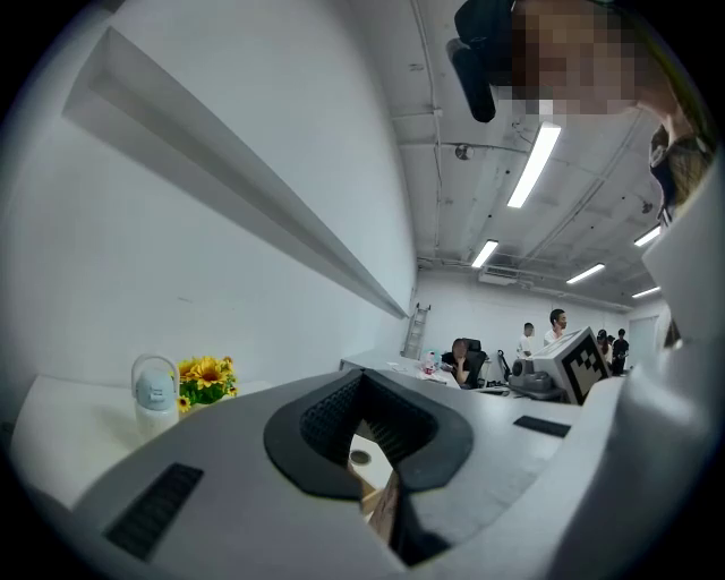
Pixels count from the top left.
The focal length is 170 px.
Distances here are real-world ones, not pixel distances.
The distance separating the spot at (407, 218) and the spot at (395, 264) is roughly eighty-four centimetres.
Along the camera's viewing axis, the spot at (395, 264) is two hundred centimetres out.
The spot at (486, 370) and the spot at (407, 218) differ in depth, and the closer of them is the spot at (407, 218).
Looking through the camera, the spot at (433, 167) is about one hundred seventy-five centimetres away.
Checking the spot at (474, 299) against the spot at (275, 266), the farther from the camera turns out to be the spot at (474, 299).
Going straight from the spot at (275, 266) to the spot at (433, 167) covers two hundred fifteen centimetres.
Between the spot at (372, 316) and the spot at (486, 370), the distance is three hundred eighteen centimetres.
